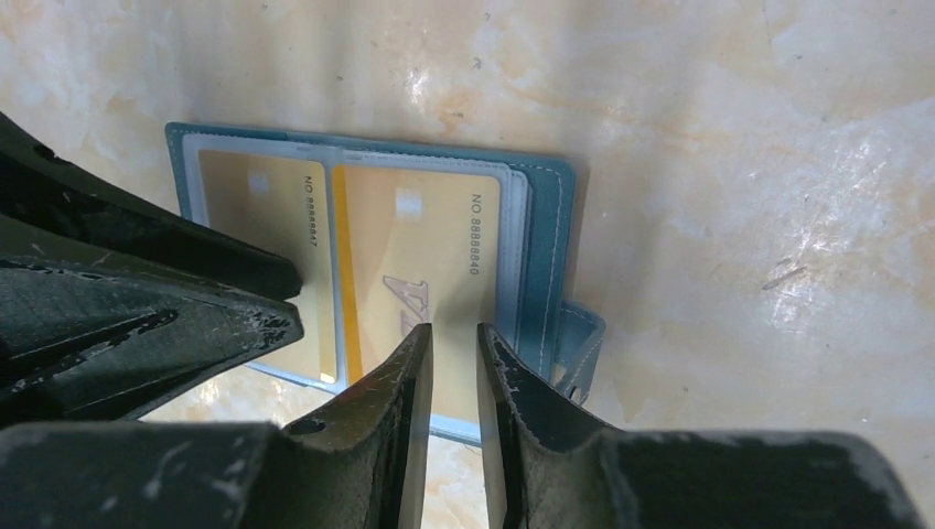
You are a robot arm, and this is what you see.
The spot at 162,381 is 0.060 m above the tabletop.
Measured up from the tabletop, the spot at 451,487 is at 0.000 m.
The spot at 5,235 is 0.080 m above the tabletop.
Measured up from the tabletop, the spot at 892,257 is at 0.000 m.
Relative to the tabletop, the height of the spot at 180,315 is 0.055 m.
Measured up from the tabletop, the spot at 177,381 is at 0.057 m.
